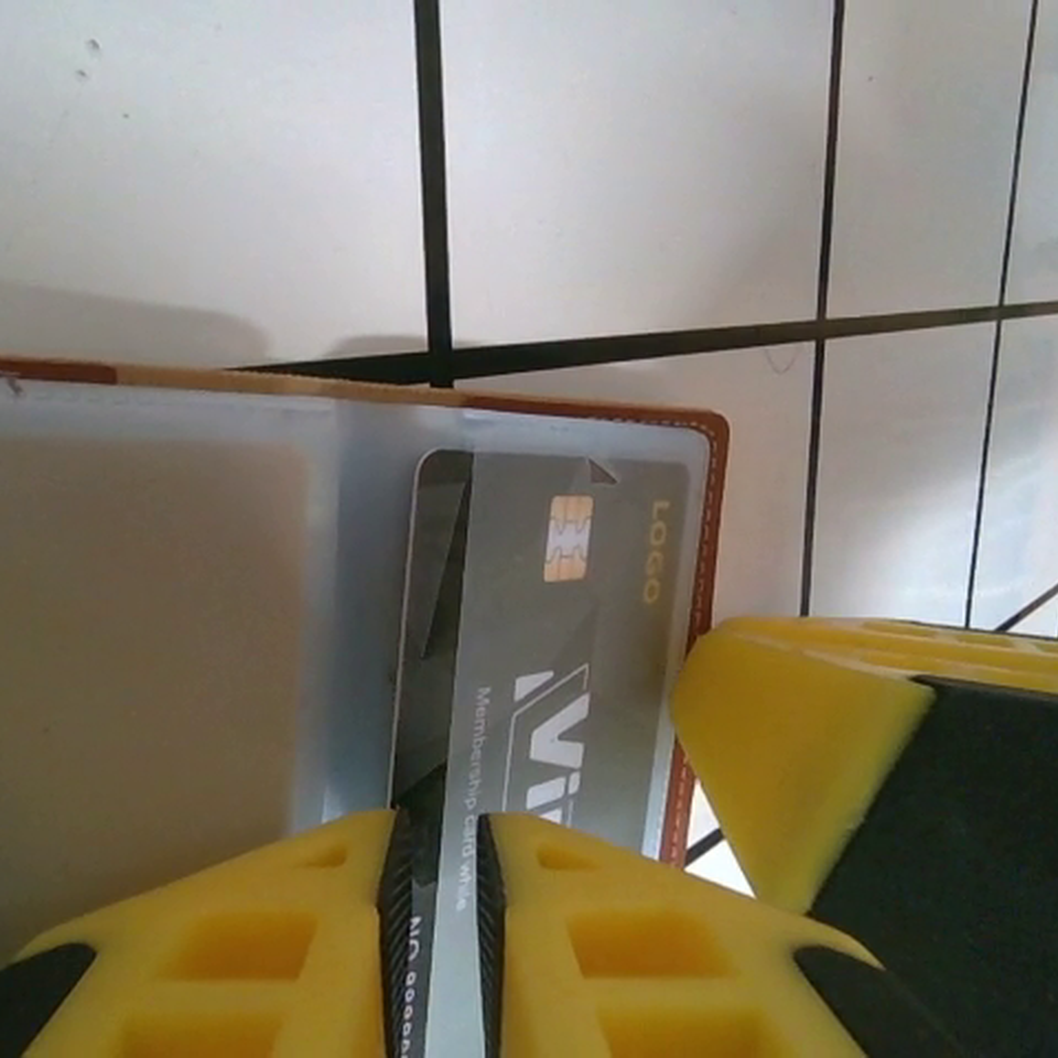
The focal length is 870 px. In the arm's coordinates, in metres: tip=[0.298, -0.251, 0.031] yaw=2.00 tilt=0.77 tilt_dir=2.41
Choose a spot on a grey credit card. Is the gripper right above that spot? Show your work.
Grey credit card: at (547, 640)
Going straight down, the gripper lands at: (412, 832)
Error right in the picture: about 0.021 m
Error up in the picture: about 0.019 m
Picture right, in the arm's axes = (cos(yaw), sin(yaw)) = (cos(2.00), sin(2.00)) = (-0.416, 0.909)
Picture up, in the arm's axes = (-sin(yaw), cos(yaw)) = (-0.909, -0.416)
Move = error right * picture right + error up * picture up = 0.021 * (-0.416, 0.909) + 0.019 * (-0.909, -0.416) = (-0.026, 0.011) m
Target = tip + move = (0.298, -0.251) + (-0.026, 0.011) = (0.272, -0.240) m
Distance to move = sqrt((-0.026)^2 + 0.011^2) = 0.028 m
Lined up (within 0.02 m)? 0.028 >= 0.02, so no
